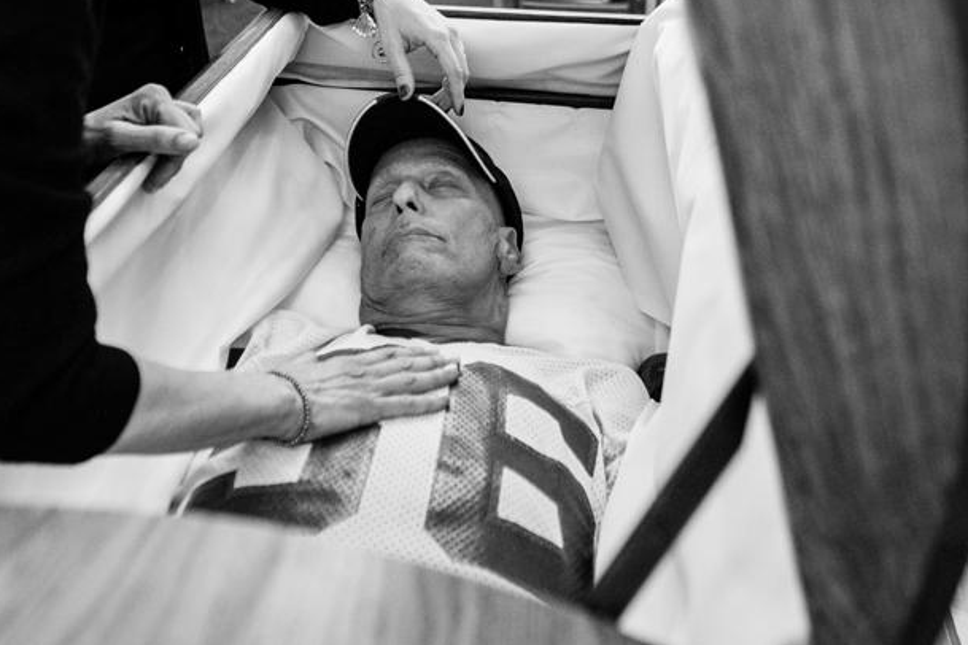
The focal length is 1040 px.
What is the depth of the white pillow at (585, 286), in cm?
190.3
